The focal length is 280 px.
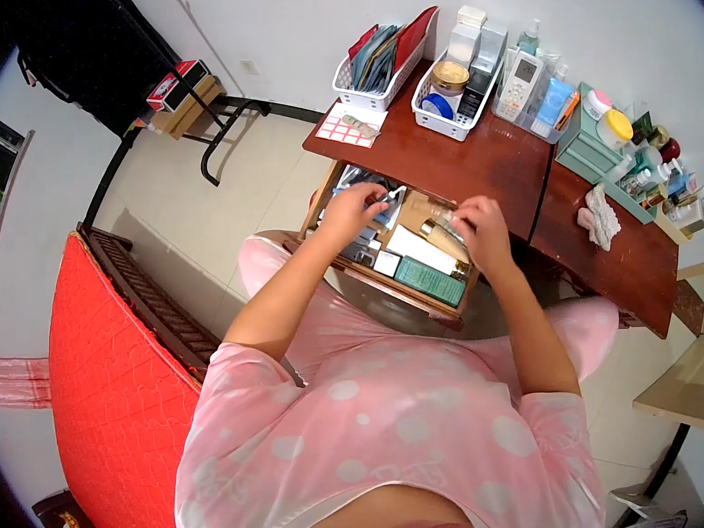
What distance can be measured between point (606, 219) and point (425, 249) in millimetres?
378

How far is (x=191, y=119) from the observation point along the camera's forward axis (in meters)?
1.062

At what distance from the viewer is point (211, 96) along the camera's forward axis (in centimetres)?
105.0

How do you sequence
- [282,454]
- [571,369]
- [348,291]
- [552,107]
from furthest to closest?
[348,291], [552,107], [571,369], [282,454]

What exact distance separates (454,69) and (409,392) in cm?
54.0

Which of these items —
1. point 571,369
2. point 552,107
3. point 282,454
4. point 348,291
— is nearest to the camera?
point 282,454

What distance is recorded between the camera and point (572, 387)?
0.286 metres

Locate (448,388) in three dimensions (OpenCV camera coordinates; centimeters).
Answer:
(10.8, 14.1, 27.8)

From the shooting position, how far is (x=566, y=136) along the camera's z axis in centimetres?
41.0

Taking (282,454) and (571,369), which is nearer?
(282,454)

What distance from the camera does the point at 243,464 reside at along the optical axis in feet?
0.588

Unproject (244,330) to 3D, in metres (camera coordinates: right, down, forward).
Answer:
(-0.155, 0.093, 0.367)

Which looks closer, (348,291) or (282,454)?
(282,454)

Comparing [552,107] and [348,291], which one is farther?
[348,291]

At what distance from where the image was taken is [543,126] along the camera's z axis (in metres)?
0.416

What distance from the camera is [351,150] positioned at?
1.655 ft

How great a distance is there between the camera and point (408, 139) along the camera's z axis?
0.489 m

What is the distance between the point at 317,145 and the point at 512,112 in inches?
16.11

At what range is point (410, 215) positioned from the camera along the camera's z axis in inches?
22.13

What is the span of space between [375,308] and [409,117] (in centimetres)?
62.0

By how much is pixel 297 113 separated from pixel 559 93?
0.964 m

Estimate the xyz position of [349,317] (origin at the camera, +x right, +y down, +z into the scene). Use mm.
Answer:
(-5, 105, 532)

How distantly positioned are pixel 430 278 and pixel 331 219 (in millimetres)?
235
